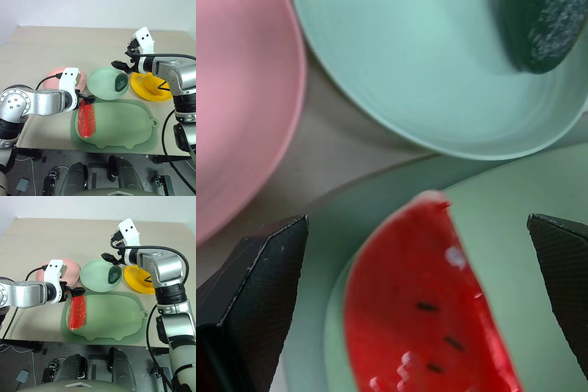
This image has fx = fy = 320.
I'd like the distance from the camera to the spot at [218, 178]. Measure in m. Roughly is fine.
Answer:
0.14
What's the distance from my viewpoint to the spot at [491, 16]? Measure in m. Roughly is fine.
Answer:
0.22
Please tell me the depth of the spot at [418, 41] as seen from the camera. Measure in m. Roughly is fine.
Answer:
0.20
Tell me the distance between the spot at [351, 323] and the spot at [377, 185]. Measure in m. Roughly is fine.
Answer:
0.07
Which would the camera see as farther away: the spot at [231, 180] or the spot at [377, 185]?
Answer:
spot at [377, 185]
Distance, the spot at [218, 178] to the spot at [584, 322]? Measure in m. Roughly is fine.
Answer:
0.15
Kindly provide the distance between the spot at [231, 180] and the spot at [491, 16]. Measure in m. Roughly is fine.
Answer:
0.20
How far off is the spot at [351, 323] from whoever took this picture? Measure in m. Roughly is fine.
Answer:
0.13
